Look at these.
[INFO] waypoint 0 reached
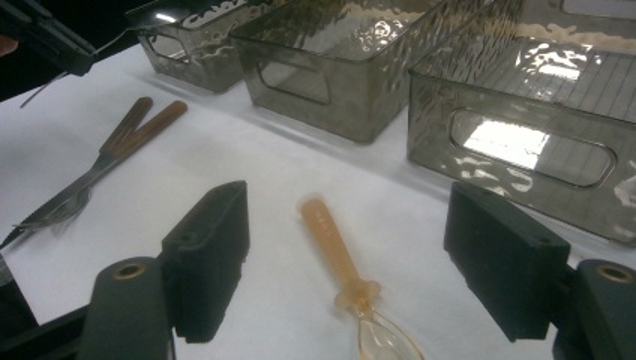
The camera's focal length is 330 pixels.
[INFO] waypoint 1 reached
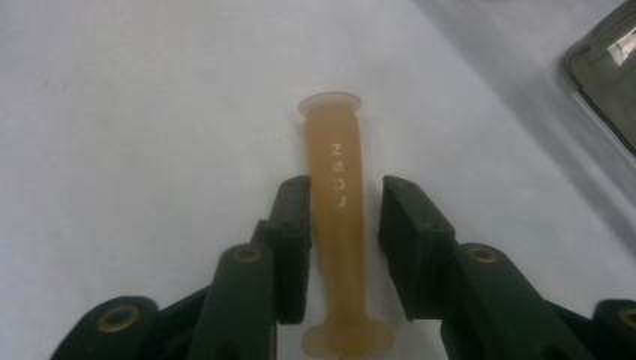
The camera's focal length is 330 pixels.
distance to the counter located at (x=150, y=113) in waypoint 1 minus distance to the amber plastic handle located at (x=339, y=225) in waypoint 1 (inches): 1.3
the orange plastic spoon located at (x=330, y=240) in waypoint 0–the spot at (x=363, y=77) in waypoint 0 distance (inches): 4.7
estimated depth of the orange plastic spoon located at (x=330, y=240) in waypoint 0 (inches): 8.1
